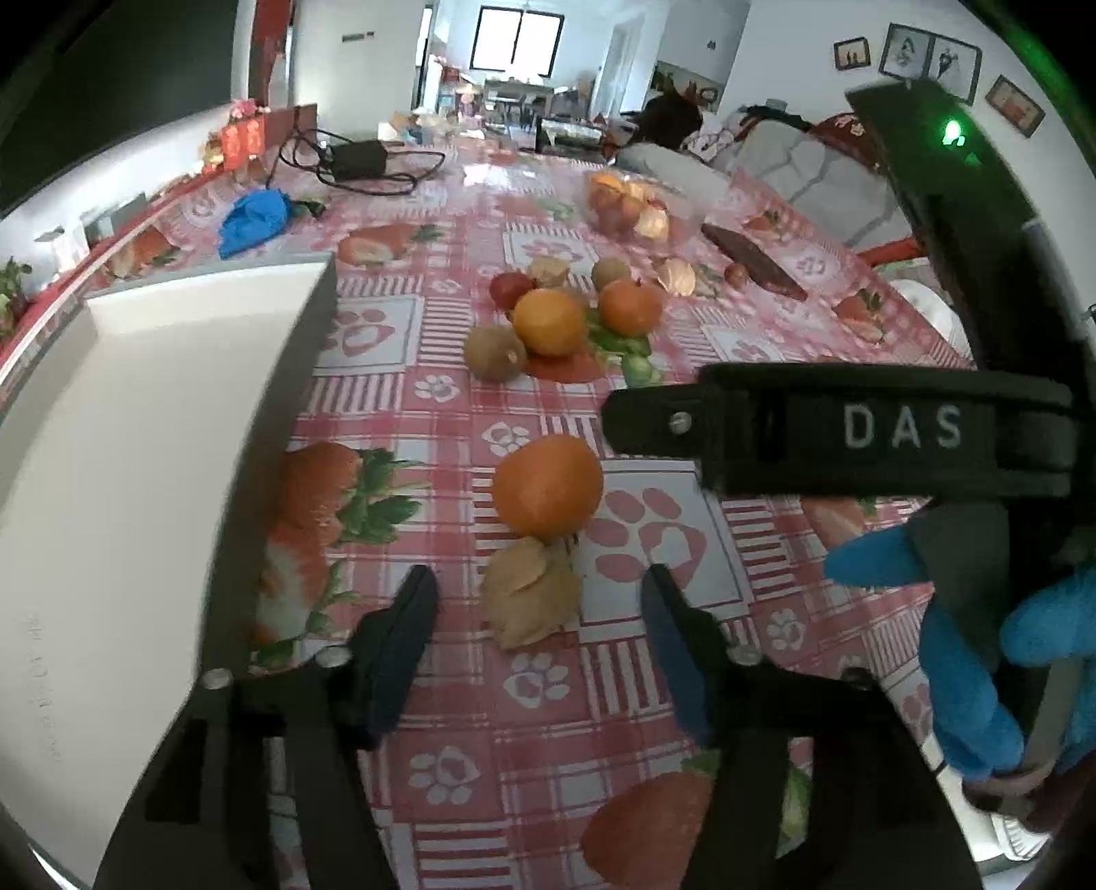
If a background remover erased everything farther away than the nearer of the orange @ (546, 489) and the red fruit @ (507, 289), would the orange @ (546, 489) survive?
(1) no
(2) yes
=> 2
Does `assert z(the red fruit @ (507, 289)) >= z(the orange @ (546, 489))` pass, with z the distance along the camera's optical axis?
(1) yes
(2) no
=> 1
